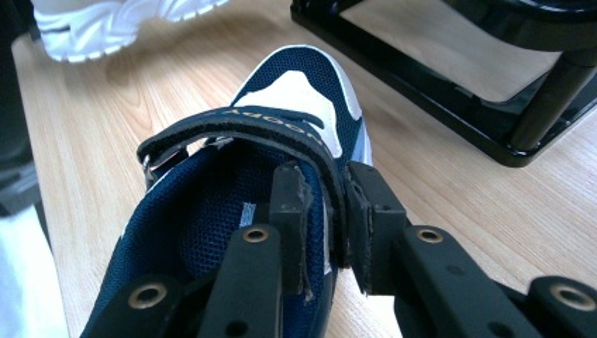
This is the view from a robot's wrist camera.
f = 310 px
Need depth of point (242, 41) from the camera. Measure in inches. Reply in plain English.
Somewhere near 12.8 in.
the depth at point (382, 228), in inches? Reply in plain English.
Roughly 2.9 in from the viewpoint.
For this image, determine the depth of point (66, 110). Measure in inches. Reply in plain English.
About 11.9 in from the camera.
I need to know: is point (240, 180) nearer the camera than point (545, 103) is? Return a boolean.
true
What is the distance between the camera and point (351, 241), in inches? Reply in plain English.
I'd estimate 3.6 in.
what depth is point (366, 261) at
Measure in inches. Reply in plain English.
I'd estimate 3.0 in.
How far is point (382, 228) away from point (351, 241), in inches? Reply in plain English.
roughly 0.7 in
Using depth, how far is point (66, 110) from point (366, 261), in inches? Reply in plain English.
Roughly 13.6 in.
